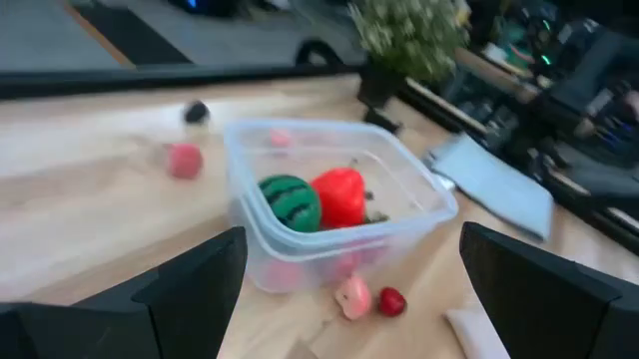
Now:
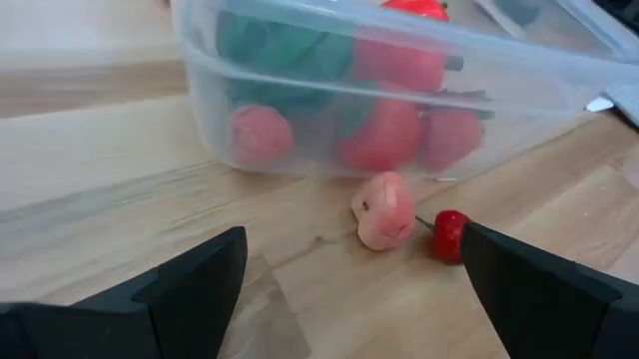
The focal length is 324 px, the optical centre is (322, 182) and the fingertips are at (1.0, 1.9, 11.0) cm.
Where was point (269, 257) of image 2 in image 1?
[304, 340]
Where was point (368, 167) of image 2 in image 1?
[340, 273]
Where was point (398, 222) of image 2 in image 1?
[365, 303]
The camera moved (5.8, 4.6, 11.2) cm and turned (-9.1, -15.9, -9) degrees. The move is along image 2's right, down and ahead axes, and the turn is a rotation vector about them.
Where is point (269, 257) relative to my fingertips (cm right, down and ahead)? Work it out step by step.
Same point in image 1: (304, 340)
Lens distortion: small
With the camera's turn undone = (304, 340) rotated by (9.1, 15.9, 9) degrees = (373, 284)
Disparity in x = 373 - 269 = 104 px
Pixels from centre = 373 - 322 = 51 px
Depth = (focal length * move right - pixels from centre * move ahead) / disparity = (324 * 5.8 - 51 * 11.2) / 104 = (1879.2 - 571.2) / 104 = 1308 / 104 = 12.6 cm
Right of the camera = (x - centre x) * depth / focal length = (269 - 322) * 12.6 / 324 = -2.1 cm
Down from the camera = (y - centre y) * depth / focal length = (257 - 182) * 12.6 / 324 = 2.9 cm
From the fingertips = (right, down, depth) - fingertips = (-2.1, 2.9, 12.6) - (1.0, 1.9, 11.0) = (-3.1, 1.0, 1.6) cm
Between the fingers? maybe
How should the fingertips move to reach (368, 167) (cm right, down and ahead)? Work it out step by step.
Same point in image 1: (340, 273)
Lens distortion: small
With the camera's turn undone = (340, 273) rotated by (9.1, 15.9, 9) degrees = (421, 231)
Disparity in y = 231 - 167 = 64 px
Pixels from centre = 231 - 182 = 49 px
Depth = (focal length * move down - pixels from centre * move ahead) / disparity = (324 * 4.6 - 49 * 11.2) / 64 = (1490.4 - 548.8) / 64 = 941.6 / 64 = 14.7 cm
Right of the camera = (x - centre x) * depth / focal length = (368 - 322) * 14.7 / 324 = 2.1 cm
Down from the camera = (y - centre y) * depth / focal length = (167 - 182) * 14.7 / 324 = -0.7 cm
From the fingertips = (right, down, depth) - fingertips = (2.1, -0.7, 14.7) - (1.0, 1.9, 11.0) = (1.1, -2.6, 3.7) cm
Between the fingers? no
